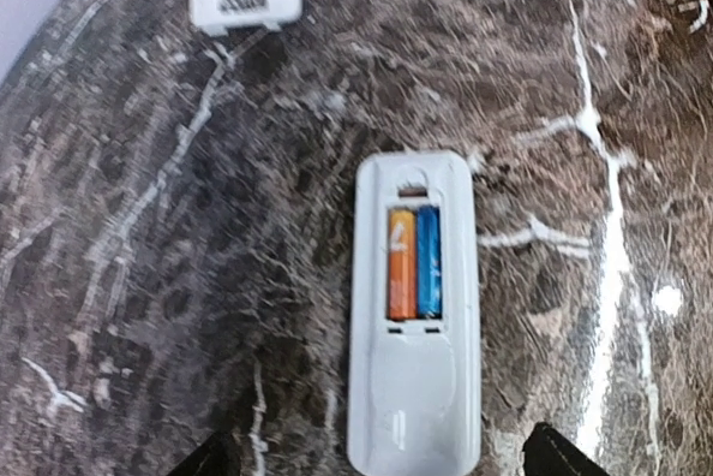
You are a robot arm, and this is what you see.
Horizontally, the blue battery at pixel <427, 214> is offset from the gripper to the right.
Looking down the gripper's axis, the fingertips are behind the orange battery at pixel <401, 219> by 3.5 inches.
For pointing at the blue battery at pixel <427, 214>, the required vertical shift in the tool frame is up.
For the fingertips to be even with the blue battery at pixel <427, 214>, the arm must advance 3.5 inches.
